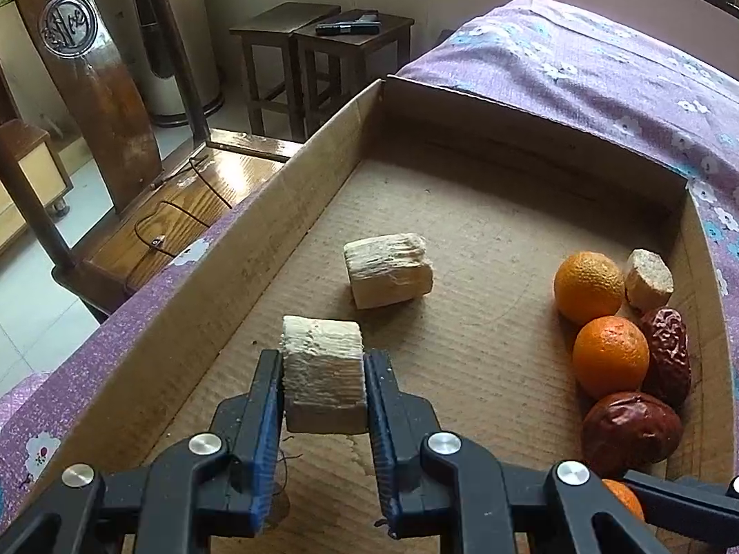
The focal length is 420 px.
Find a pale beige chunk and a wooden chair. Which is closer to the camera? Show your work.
Pale beige chunk: pixel (323, 372), depth ≈ 10.4 cm
Wooden chair: pixel (84, 62), depth ≈ 50.2 cm
Compare the depths: 10.4 < 50.2
Answer: pale beige chunk
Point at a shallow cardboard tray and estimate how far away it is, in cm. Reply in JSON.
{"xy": [464, 103], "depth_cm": 22.6}
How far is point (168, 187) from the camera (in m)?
0.674
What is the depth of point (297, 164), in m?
0.187
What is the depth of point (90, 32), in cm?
50.2
